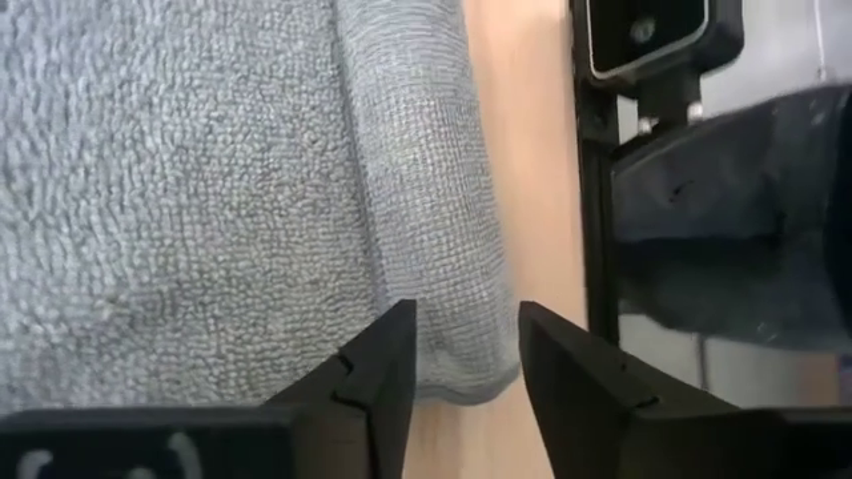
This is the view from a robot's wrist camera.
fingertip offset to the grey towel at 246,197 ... left by 55 millimetres / up by 30 millimetres / forward by 8 millimetres
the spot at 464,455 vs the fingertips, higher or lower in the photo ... lower
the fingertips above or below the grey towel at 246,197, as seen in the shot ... below
